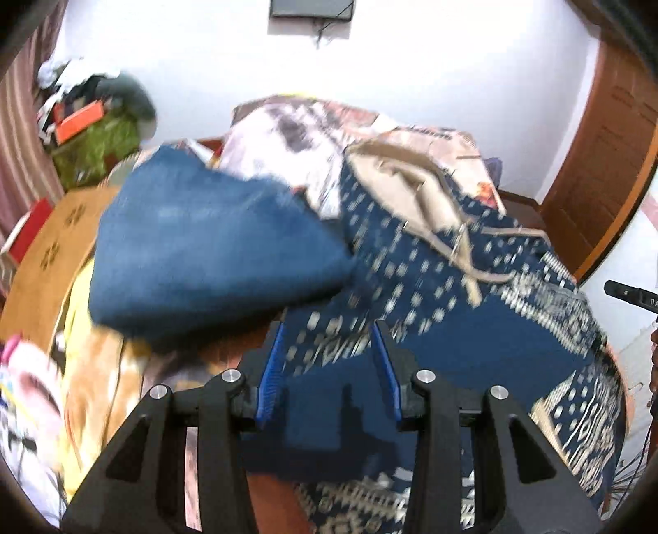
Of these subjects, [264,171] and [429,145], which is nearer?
[264,171]

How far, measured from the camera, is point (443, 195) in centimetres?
33.9

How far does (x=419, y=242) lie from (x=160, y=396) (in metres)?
0.310

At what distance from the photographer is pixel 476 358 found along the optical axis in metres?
0.212

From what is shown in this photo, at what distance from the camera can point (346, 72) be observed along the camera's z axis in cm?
103.0

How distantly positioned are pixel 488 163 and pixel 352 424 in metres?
1.585

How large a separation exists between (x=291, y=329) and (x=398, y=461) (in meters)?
0.146

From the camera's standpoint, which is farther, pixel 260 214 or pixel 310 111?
pixel 310 111

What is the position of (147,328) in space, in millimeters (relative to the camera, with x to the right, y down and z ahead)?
(-152, 53, 166)

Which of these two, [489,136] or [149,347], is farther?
[489,136]

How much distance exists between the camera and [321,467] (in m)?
0.155

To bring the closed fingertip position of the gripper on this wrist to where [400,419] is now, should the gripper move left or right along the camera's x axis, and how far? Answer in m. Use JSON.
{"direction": "right", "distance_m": 0.022}

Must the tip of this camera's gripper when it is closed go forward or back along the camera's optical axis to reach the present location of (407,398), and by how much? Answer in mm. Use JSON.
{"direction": "back", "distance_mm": 61}

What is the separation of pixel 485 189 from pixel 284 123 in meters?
0.563

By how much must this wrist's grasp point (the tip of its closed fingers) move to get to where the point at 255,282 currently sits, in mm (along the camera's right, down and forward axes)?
(-55, -21, 55)

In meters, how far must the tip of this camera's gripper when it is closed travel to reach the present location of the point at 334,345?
0.103

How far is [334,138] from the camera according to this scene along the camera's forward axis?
54.1 centimetres

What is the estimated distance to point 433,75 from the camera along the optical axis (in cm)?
101.7

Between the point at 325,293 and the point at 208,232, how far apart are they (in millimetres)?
119

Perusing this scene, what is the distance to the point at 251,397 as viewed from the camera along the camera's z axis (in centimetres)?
6.9

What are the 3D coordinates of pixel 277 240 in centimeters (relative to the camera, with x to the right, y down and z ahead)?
(-4.6, -2.2, 22.1)

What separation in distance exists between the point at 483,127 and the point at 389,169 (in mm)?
1438

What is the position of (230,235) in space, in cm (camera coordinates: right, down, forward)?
(-8.9, -2.7, 21.5)

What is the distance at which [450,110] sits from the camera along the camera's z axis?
1181 mm

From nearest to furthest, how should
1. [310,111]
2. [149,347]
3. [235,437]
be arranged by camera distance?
[235,437] → [149,347] → [310,111]

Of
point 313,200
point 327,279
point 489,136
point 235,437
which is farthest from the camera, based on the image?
point 489,136

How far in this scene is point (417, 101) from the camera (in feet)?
3.787
